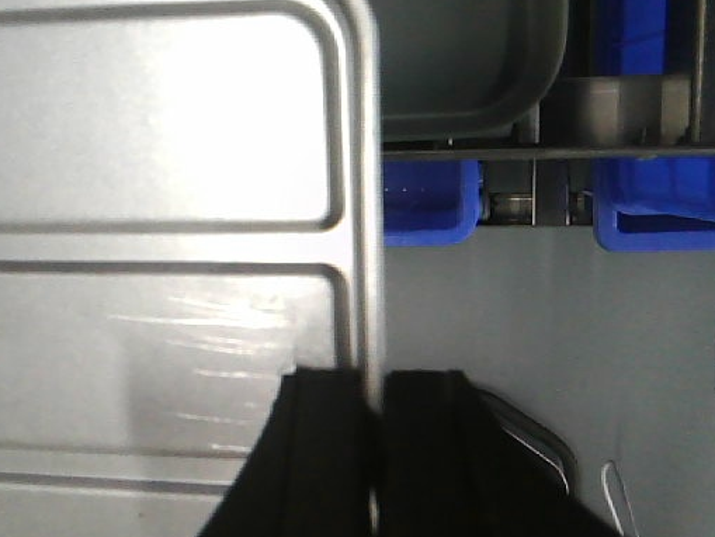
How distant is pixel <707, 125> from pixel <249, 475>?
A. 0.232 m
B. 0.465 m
A

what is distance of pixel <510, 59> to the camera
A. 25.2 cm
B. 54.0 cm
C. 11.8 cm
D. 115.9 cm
A

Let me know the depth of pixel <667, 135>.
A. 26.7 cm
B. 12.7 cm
A

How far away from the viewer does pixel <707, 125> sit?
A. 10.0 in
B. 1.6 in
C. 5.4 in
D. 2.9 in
A

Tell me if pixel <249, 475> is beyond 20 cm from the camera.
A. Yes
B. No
B

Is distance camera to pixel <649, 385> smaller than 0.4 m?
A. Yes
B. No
B

